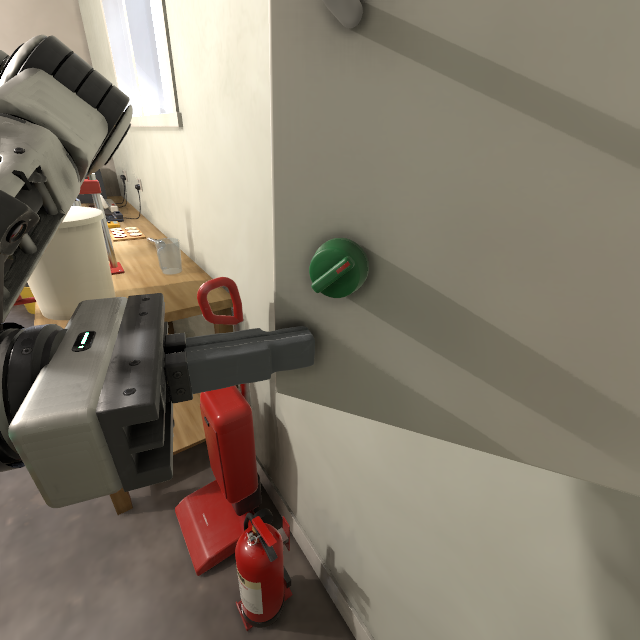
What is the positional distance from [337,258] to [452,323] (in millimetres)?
73

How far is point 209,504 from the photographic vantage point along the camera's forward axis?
140.6 centimetres

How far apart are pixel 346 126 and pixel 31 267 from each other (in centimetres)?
22.1

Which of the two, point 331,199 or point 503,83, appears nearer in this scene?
point 503,83

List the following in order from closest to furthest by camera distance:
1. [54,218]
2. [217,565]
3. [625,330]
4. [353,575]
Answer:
[625,330] < [54,218] < [353,575] < [217,565]

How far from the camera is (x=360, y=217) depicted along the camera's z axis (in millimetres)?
175

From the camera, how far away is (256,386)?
4.405 feet

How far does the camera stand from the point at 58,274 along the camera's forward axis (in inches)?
39.65

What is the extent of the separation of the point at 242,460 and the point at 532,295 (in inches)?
47.55

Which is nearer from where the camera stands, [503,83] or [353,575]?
[503,83]

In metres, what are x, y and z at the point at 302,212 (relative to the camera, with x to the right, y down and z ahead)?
(-0.010, -0.060, 0.185)

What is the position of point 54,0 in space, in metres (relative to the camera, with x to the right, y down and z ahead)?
(-1.996, -2.402, 2.498)

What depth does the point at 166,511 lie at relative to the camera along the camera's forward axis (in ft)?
4.754

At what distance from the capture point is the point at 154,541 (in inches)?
52.77

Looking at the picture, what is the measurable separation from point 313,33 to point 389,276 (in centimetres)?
11.7

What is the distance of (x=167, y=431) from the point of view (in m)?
0.164

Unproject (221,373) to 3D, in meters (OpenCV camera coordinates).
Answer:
(-0.054, 0.030, 0.183)

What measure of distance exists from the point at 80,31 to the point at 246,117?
9.885 ft

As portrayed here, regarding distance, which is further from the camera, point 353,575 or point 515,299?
point 353,575

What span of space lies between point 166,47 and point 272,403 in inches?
53.52

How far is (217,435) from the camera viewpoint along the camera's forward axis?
1.093m

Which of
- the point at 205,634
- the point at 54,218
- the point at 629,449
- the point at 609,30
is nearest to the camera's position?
the point at 609,30

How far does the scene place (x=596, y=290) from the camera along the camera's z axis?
0.153m
